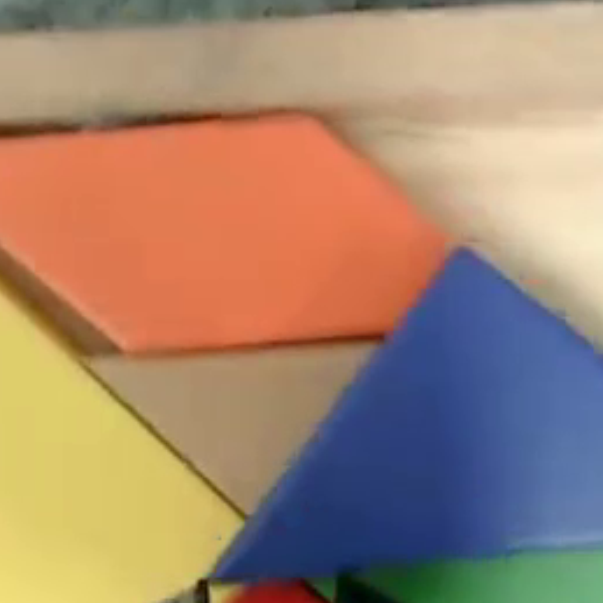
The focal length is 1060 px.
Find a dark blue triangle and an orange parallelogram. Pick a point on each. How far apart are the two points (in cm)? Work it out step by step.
Dark blue triangle: at (497, 431), depth ≈ 12.0 cm
Orange parallelogram: at (168, 222), depth ≈ 12.2 cm
Difference across the image ≈ 4.5 cm
Depth difference = 12.2 - 12.0 = 0.2 cm
Distance = √(difference across the image² + depth difference²) = √(4.5² + 0.2²) = 4.5 cm
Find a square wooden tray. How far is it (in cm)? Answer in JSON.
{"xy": [285, 54], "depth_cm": 12.0}
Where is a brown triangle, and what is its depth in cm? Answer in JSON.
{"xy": [229, 408], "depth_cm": 12.4}
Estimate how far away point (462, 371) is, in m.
0.12
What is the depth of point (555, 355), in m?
0.12
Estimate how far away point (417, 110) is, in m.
0.12
